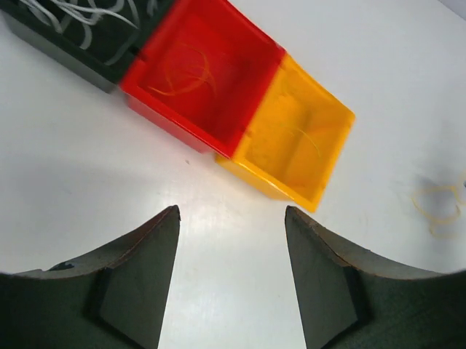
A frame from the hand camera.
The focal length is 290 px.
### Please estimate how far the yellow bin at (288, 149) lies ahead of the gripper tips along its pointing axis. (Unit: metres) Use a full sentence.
The approach depth from the fingertips to the yellow bin at (288, 149) is about 0.207 metres.

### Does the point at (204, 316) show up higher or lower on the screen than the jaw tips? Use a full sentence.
The point at (204, 316) is lower in the photo.

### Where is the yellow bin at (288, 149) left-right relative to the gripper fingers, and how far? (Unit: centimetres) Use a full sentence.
The left-right offset of the yellow bin at (288, 149) with respect to the end effector is 7.7 centimetres to the right.

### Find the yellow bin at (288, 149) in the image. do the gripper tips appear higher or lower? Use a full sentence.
In the image, the gripper tips appear lower than the yellow bin at (288, 149).

